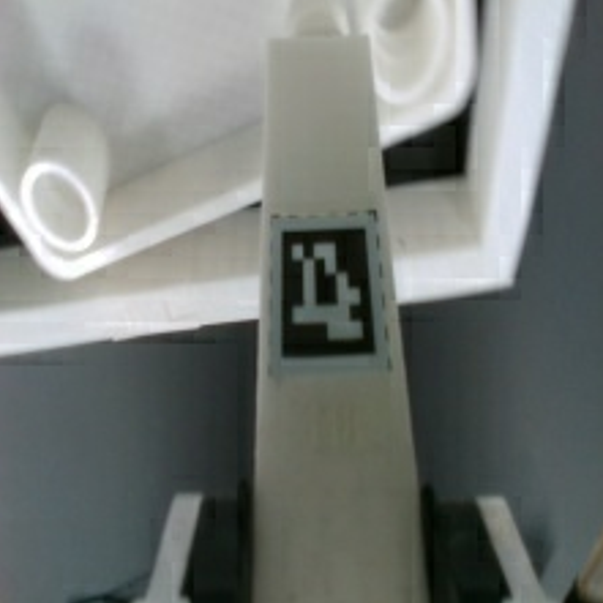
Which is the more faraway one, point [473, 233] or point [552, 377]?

It's point [552, 377].

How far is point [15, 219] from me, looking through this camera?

The camera is 204 mm from point [15, 219].

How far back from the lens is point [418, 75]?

I'd estimate 198 mm.

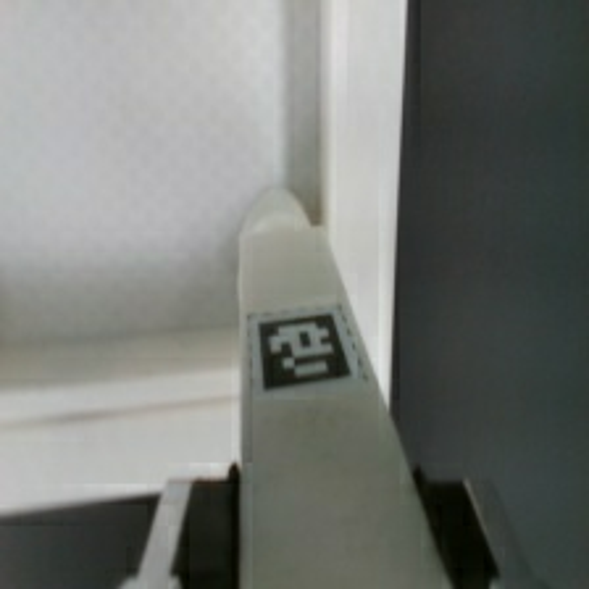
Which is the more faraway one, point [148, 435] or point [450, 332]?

It's point [450, 332].

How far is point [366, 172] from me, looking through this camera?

The camera is 155 mm from point [366, 172].

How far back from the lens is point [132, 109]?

I'd estimate 167 mm.

